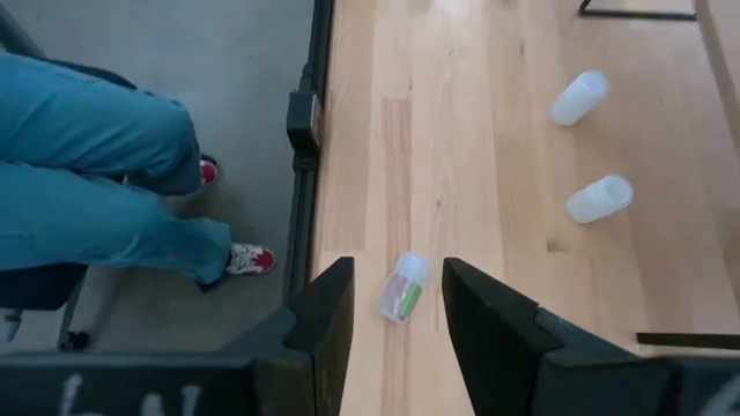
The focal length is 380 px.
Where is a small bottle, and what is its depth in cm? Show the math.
Position in the image: (405, 283)
Edge pixels: (388, 317), (419, 255)
Apparent size = sqrt((419 - 388)**2 + (317 - 255)**2) = 69 px
Real size ~ 6.3 cm
Depth = focal length * real size / apparent size = 380 * 6.3 / 69 = 34.7 cm
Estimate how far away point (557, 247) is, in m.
0.388
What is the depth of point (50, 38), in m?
1.412
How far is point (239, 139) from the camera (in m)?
1.310
